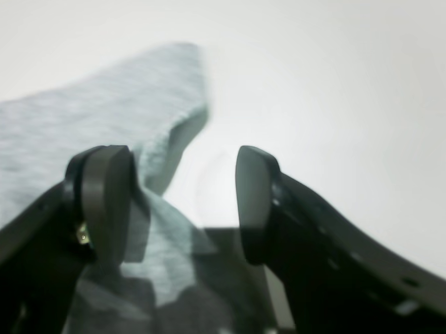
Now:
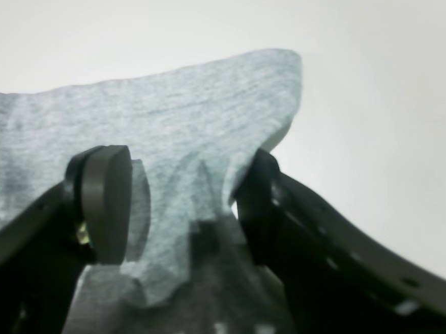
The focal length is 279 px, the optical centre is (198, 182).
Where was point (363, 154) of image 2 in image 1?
[298, 138]
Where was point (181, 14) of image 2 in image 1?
[116, 27]
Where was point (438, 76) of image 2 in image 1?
[359, 58]
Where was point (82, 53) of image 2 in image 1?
[25, 72]
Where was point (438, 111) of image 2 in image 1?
[363, 90]
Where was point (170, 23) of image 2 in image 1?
[106, 35]
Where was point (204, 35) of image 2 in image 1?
[138, 44]
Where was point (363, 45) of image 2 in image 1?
[287, 37]
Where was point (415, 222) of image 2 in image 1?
[353, 198]
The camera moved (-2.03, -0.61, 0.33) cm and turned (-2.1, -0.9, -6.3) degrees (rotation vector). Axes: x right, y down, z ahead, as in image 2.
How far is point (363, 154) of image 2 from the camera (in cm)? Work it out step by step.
In image 1: (298, 138)
Lens distortion: small
Without the rotation = (298, 138) rotated by (2.1, 0.9, 6.3) degrees = (308, 139)
Parallax in x = 308 - 363 = -55 px
Pixels from centre = 308 - 198 = 110 px
Depth = (focal length * move right - pixels from centre * move ahead) / parallax = (279 * (-2.03) - 110 * 0.33) / (-55) = (-566.37 - 36.3) / (-55) = -602.67 / (-55) = 11.0 cm
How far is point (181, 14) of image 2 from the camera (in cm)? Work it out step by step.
In image 1: (116, 27)
Lens distortion: small
Without the rotation = (116, 27) rotated by (2.1, 0.9, 6.3) degrees = (137, 6)
Parallax in x = 137 - 181 = -44 px
Pixels from centre = 137 - 198 = -61 px
Depth = (focal length * move right - pixels from centre * move ahead) / parallax = (279 * (-2.03) - (-61) * 0.33) / (-44) = (-566.37 - (-20.13)) / (-44) = -546.24 / (-44) = 12.4 cm
